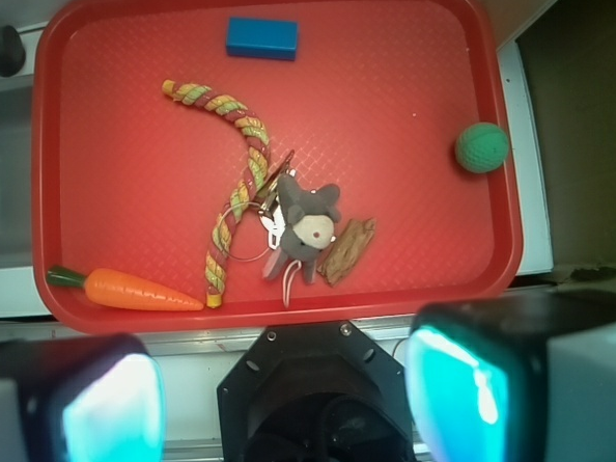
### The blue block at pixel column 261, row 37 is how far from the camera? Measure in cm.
30.0

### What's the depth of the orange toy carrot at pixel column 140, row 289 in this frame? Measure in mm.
274

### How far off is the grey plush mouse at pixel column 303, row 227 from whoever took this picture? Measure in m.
0.274

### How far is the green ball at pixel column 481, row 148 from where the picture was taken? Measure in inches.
11.5

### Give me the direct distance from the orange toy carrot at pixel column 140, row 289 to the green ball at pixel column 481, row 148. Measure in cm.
31.0

